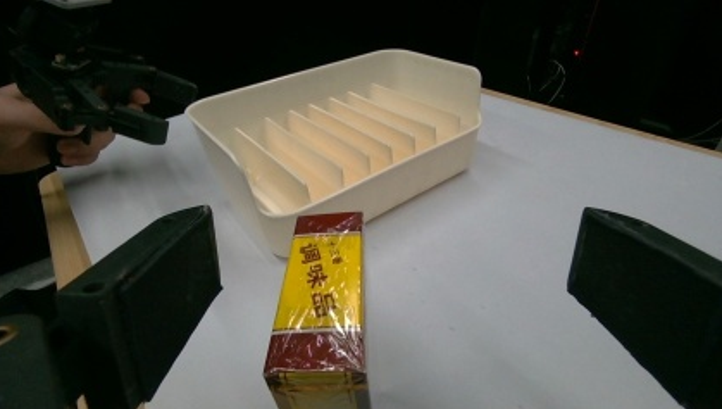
**Question:** Is the box at pixel column 319, row 304 nearer the camera than pixel column 280, row 211, or is it the reverse? Answer in JSON.
**Answer:** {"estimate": "box at pixel column 319, row 304"}

**Question:** Next: depth of pixel column 648, row 121 minus depth of pixel column 479, row 347. In millimetres, please. No need to be exact. Answer in JSON.
**Answer:** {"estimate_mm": 1399}

**Question:** From the camera, how far is pixel column 591, row 339 (millimetres)? No need to be exact. Answer in JSON.
**Answer:** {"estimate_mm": 220}

**Question:** What depth does the camera see pixel column 583, row 340 at (millimetres)? No need to be exact. Answer in JSON.
**Answer:** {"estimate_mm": 220}

**Question:** At what distance from the camera does pixel column 459, row 216 appear (millimetres)? No need to be exact. Answer in JSON.
**Answer:** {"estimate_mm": 316}

